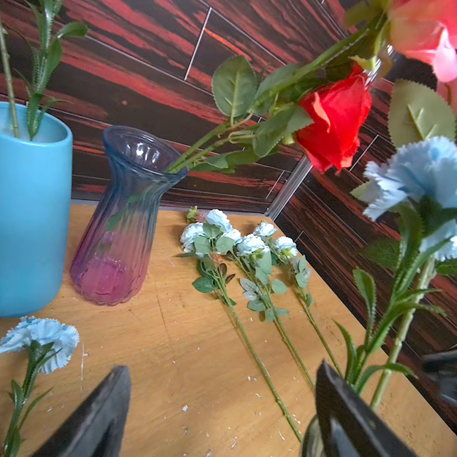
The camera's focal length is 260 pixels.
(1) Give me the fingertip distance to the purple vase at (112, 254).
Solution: around 265mm
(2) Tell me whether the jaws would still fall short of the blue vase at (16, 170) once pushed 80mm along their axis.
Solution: yes
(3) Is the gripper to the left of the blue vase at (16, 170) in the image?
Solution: no
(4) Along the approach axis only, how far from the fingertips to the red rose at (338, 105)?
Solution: around 135mm
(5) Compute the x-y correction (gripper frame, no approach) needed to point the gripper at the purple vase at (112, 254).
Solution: left 132mm, then down 83mm
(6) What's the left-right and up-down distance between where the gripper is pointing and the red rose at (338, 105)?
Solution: right 85mm, then up 81mm
